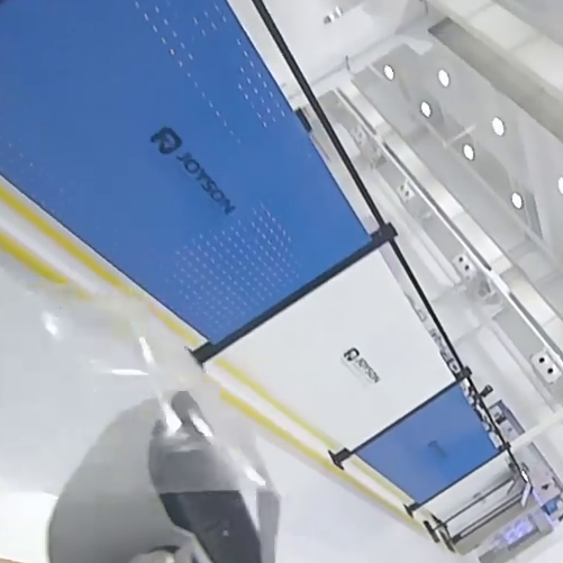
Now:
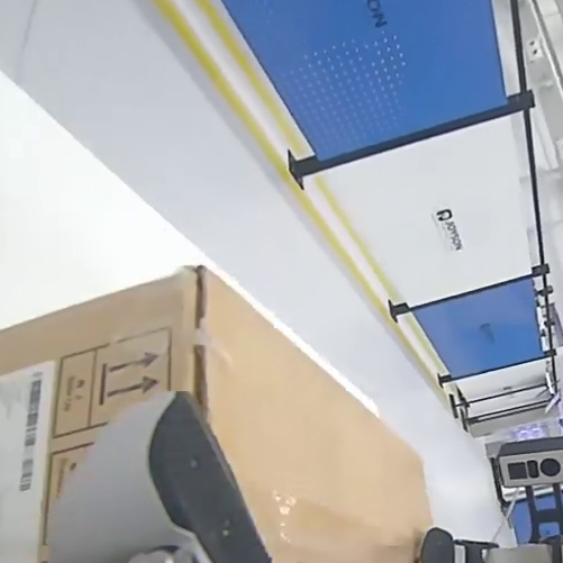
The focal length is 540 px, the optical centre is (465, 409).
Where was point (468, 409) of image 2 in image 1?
[447, 529]
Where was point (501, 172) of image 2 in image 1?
[390, 300]
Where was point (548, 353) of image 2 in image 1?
[503, 447]
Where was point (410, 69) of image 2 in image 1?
[273, 238]
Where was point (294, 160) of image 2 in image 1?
[192, 351]
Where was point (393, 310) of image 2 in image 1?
[336, 459]
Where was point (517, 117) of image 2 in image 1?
[385, 248]
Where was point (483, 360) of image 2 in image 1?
[444, 475]
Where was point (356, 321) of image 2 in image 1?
[302, 484]
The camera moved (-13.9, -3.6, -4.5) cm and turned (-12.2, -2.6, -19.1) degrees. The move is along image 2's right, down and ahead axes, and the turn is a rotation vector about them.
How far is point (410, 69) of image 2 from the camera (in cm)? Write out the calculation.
Same point in image 1: (273, 238)
Lens distortion: too large to triangulate
Depth ≈ 211.8 cm
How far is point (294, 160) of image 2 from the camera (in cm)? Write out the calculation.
Same point in image 1: (192, 351)
Lens distortion: too large to triangulate
Depth ≈ 245.6 cm
